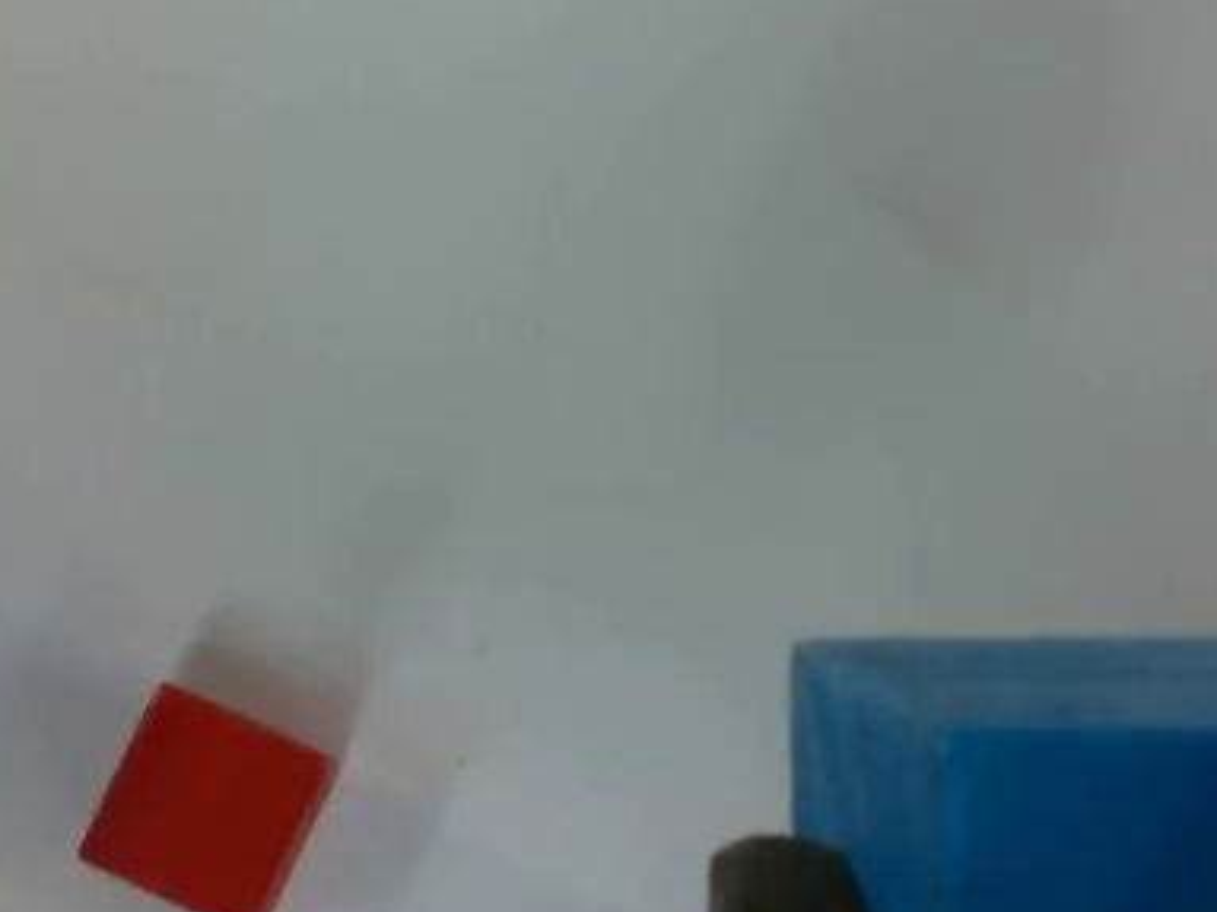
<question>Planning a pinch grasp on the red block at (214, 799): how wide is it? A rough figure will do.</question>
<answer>Around 3 cm, I'd say.</answer>
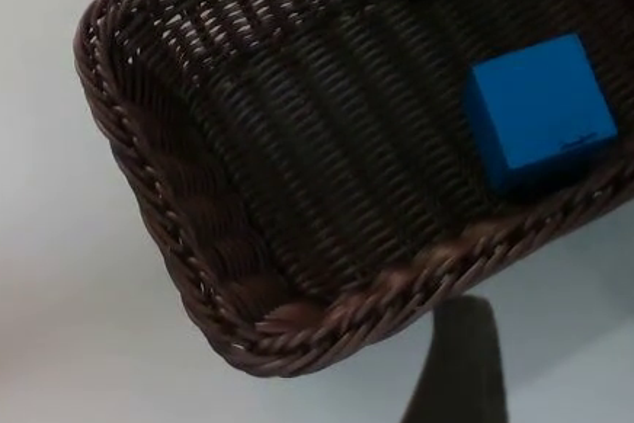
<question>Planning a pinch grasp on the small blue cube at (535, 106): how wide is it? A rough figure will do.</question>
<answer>Around 6 cm, I'd say.</answer>
